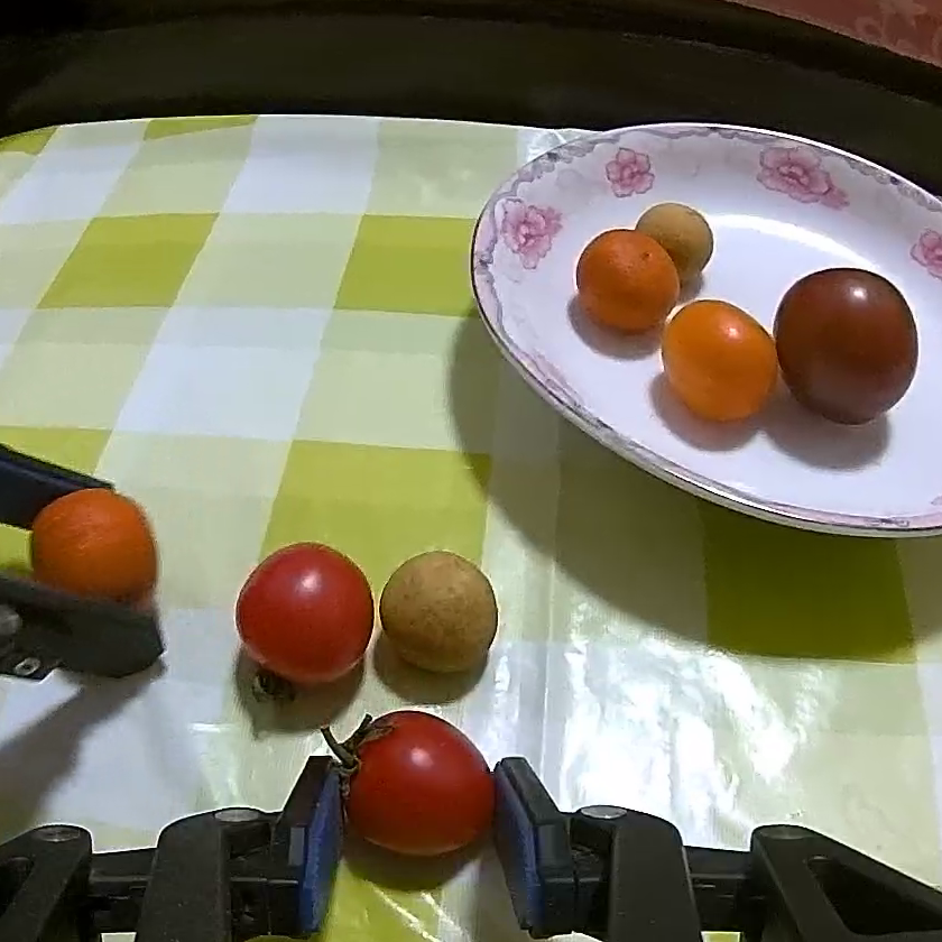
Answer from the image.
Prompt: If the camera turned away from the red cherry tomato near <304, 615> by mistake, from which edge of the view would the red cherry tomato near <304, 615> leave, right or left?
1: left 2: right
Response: 1

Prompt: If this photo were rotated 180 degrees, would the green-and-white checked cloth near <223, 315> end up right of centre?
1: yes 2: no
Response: 1

